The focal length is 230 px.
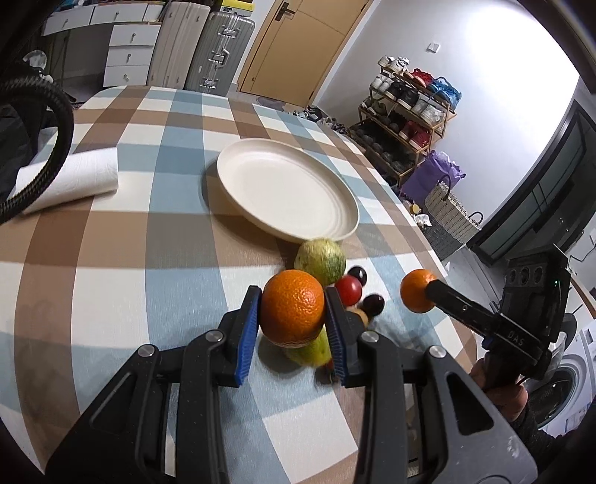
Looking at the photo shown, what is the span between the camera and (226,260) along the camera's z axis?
21.3cm

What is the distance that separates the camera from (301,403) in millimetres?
149

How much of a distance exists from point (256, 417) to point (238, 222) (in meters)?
0.197

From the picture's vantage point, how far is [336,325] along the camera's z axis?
3.40 inches

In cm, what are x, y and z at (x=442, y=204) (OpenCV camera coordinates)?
(82.8, -16.7, 106.6)

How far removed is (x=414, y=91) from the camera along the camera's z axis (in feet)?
4.455

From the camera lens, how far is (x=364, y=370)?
0.065 metres

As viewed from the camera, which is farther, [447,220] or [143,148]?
[447,220]

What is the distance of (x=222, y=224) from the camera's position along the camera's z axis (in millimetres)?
240

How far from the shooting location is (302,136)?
0.524 m

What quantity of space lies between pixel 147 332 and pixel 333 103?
2952 mm

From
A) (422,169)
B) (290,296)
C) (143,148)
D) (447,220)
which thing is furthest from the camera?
(422,169)

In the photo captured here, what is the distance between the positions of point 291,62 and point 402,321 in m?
2.706

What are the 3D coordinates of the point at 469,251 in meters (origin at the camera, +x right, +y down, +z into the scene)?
(1.929, 0.187, 1.942)

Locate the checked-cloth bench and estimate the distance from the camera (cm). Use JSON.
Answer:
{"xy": [112, 260], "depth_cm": 15.3}

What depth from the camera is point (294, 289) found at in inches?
4.25

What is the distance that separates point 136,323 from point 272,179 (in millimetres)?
261

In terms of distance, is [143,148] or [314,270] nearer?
[314,270]
